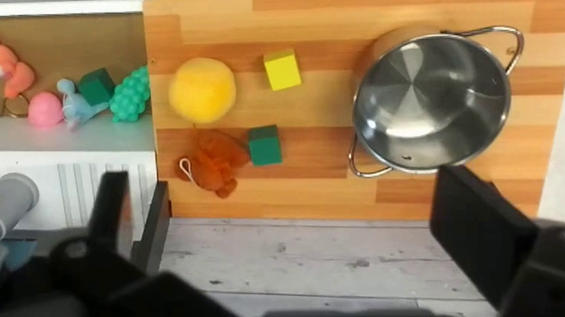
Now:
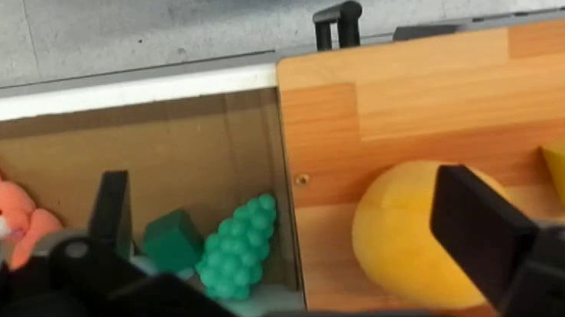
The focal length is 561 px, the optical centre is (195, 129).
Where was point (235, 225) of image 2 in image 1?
[131, 80]
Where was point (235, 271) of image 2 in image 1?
[128, 105]
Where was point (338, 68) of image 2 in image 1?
[172, 7]
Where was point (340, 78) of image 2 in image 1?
[172, 12]
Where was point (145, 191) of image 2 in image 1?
[83, 57]
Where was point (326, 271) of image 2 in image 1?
[162, 106]
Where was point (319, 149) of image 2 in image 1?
[161, 46]
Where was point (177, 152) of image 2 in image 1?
[101, 35]
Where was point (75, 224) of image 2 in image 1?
[41, 72]
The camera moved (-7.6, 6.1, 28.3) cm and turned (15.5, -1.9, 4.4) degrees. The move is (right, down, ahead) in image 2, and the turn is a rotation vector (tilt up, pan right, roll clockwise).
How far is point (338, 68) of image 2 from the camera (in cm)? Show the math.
Match in image 1: (172, 7)
Lens distortion: small
Without the rotation = (172, 7) rotated by (-15.5, 1.9, -4.4) degrees = (188, 162)
Parallax in x = 188 - 338 = -150 px
Pixels from centre = 188 - 195 = -7 px
Depth = (focal length * move right - pixels from centre * move ahead) / parallax = (561 * (-7.6) - (-7) * 28.3) / (-150) = (-4263.6 - (-198.1)) / (-150) = -4065.5 / (-150) = 27.1 cm
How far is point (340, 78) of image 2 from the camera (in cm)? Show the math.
Match in image 1: (172, 12)
Lens distortion: small
Without the rotation = (172, 12) rotated by (-15.5, 1.9, -4.4) degrees = (188, 167)
Parallax in x = 188 - 340 = -152 px
Pixels from centre = 188 - 195 = -7 px
Depth = (focal length * move right - pixels from centre * move ahead) / parallax = (561 * (-7.6) - (-7) * 28.3) / (-152) = (-4263.6 - (-198.1)) / (-152) = -4065.5 / (-152) = 26.7 cm
